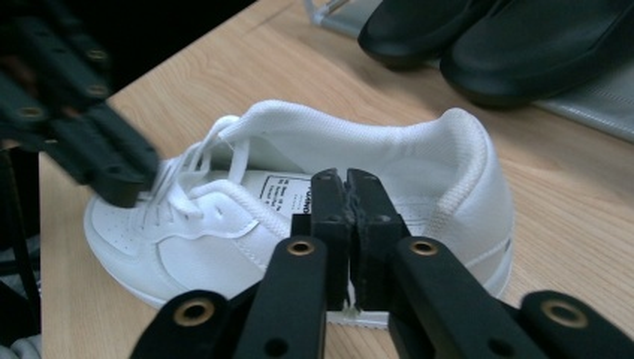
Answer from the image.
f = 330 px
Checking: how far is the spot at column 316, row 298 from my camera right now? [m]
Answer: I'd say 0.057m.
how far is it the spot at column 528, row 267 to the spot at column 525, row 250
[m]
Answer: ~0.009m
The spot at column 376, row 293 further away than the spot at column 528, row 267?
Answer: Nope
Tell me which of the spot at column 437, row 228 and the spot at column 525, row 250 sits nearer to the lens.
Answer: The spot at column 437, row 228 is closest.
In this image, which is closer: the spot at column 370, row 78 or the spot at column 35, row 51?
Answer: the spot at column 35, row 51
